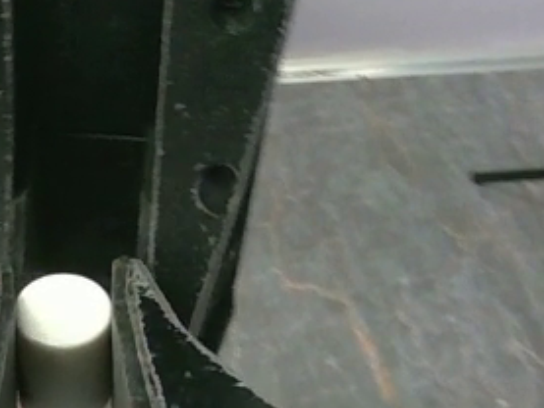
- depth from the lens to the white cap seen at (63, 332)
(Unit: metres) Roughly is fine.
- Close to 0.12 metres.
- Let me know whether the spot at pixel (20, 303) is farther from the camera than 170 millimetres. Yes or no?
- No.
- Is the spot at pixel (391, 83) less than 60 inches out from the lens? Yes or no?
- Yes.
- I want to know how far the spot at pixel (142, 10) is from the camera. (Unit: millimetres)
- Somewhere near 155 millimetres.
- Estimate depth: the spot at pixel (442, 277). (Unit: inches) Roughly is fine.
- About 24 inches from the camera.
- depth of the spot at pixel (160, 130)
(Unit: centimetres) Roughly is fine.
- The spot at pixel (160, 130) sits about 15 centimetres away.
